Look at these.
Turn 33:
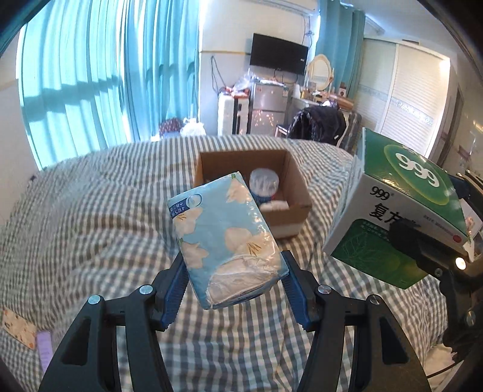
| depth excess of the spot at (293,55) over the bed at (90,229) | 130.9 centimeters |
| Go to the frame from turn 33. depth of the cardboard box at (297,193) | 37.5 centimeters |
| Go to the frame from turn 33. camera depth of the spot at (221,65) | 167.9 centimeters |
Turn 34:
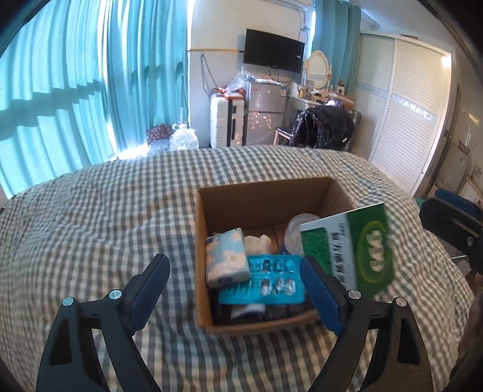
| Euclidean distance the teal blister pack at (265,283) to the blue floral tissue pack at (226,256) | 5.5 centimeters |
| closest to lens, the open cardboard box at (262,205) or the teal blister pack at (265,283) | the teal blister pack |
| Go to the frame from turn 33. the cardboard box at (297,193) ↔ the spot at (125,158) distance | 55.5 centimeters |
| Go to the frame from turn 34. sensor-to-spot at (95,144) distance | 126.9 centimeters |
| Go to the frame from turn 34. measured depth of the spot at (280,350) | 19.4 centimeters |
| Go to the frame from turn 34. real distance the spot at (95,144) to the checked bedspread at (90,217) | 146.8 centimeters |
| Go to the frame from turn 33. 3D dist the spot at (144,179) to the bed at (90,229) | 22.7 centimeters |
